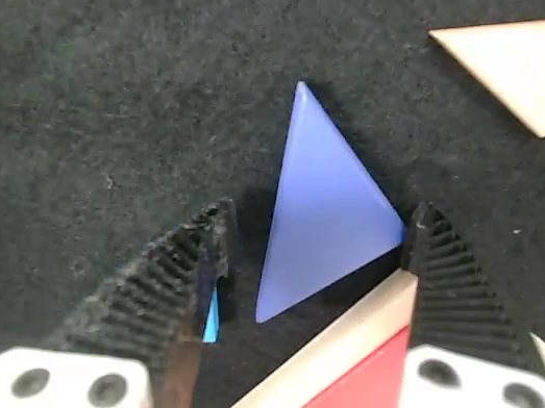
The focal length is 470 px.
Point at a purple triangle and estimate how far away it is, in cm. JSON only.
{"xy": [320, 190], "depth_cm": 11.6}
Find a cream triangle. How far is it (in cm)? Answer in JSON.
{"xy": [535, 66], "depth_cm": 10.9}
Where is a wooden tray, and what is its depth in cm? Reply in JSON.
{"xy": [357, 341], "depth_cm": 13.6}
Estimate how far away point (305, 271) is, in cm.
12.3
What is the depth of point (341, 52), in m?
0.114
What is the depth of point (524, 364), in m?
0.079
